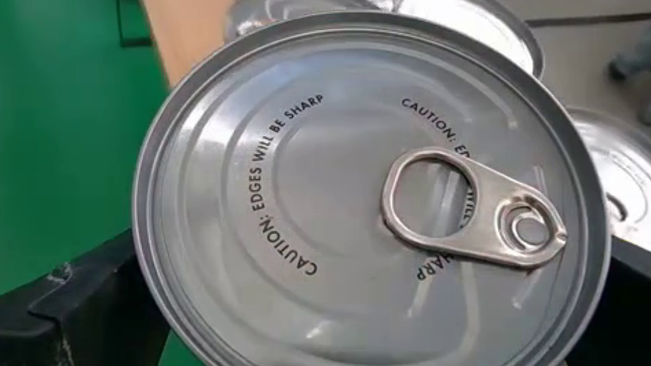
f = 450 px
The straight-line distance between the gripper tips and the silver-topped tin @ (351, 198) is 0.027 meters.
